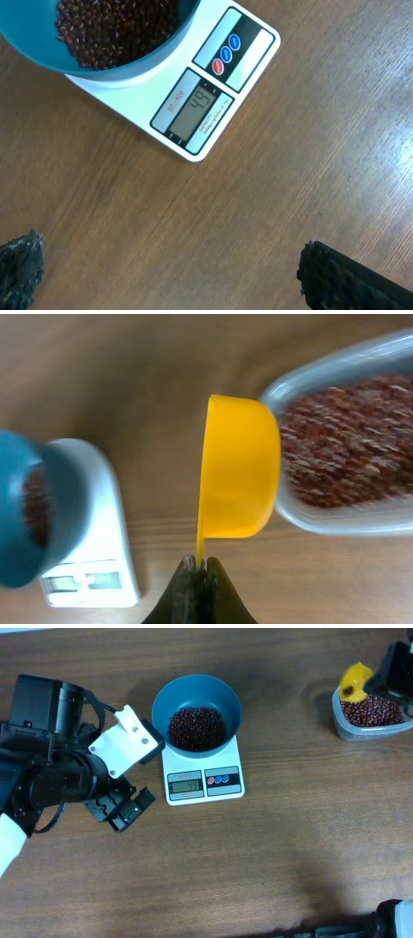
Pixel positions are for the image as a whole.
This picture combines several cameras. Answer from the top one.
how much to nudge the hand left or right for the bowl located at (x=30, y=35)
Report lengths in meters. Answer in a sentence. The lateral shift required before the jaws line up with the bowl located at (x=30, y=35) is 0.120 meters to the left.
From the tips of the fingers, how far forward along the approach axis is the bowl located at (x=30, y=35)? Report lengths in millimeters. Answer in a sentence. In the gripper's forward direction, the gap from the tips to the bowl located at (x=30, y=35) measures 178 millimeters.
